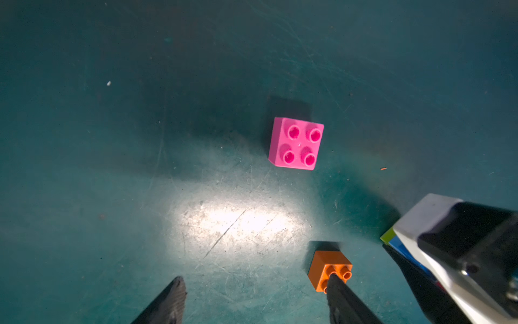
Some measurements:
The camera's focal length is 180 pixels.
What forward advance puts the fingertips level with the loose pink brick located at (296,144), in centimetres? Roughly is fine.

Approx. 6 centimetres

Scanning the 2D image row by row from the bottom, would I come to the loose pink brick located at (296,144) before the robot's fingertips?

No

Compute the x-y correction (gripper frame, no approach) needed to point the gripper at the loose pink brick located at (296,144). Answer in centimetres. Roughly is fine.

Right: 3 centimetres, up: 4 centimetres

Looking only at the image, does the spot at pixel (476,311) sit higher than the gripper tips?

No

